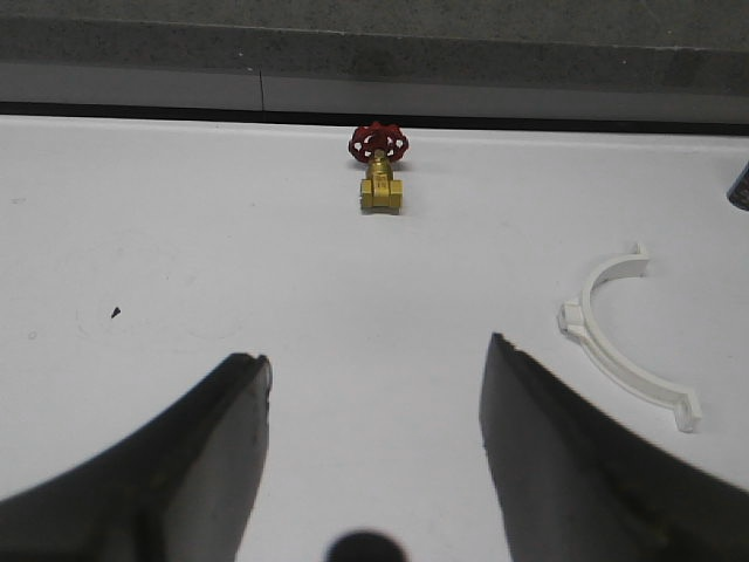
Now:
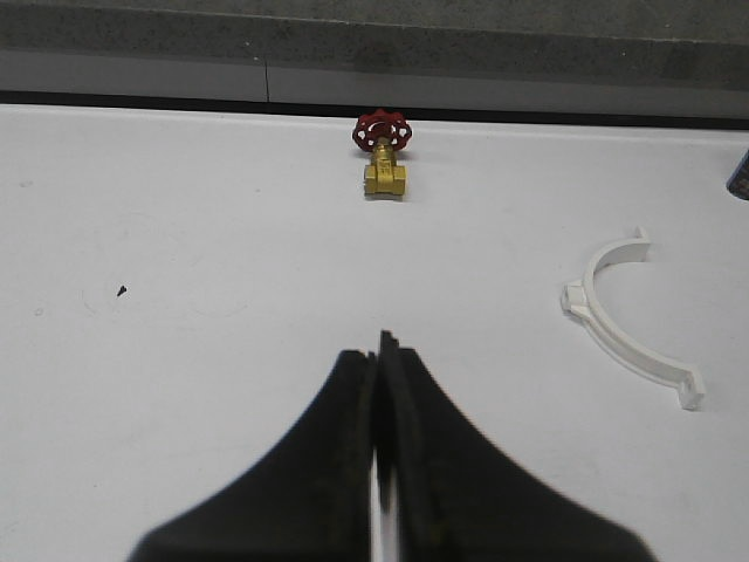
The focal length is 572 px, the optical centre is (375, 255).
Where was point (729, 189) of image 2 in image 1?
[730, 199]
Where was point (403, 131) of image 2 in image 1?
[399, 143]
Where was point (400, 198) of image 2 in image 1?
[397, 212]
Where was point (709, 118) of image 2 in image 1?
[711, 124]
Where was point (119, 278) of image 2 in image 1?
[114, 299]
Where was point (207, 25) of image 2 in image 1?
[200, 36]
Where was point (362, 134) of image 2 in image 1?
[358, 145]
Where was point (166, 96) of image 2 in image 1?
[160, 106]
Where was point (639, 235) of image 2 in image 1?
[638, 251]
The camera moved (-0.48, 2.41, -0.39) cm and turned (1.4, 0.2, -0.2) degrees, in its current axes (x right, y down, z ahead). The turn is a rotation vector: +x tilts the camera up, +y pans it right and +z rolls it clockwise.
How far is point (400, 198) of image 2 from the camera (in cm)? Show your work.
Same point in image 1: (397, 212)
Lens distortion: small
Without the rotation = (397, 212) rotated by (-1.4, -0.2, 0.2) degrees = (395, 226)
Disparity in y = 226 - 198 = 28 px
Pixels from centre = 226 - 255 = -29 px
Depth = (focal length × move down - pixels from centre × move ahead) / disparity = (572 × 2.41 - (-29) × (-0.39)) / 28 = (1378.52 - 11.31) / 28 = 1367.21 / 28 = 48.8 cm
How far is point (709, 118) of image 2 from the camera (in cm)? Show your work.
Same point in image 1: (711, 124)
Lens distortion: small
Without the rotation = (711, 124) rotated by (-1.4, -0.2, 0.2) degrees = (707, 140)
Disparity in y = 140 - 118 = 22 px
Pixels from centre = 140 - 255 = -115 px
Depth = (focal length × move down - pixels from centre × move ahead) / disparity = (572 × 2.41 - (-115) × (-0.39)) / 22 = (1378.52 - 44.85) / 22 = 1333.67 / 22 = 60.6 cm
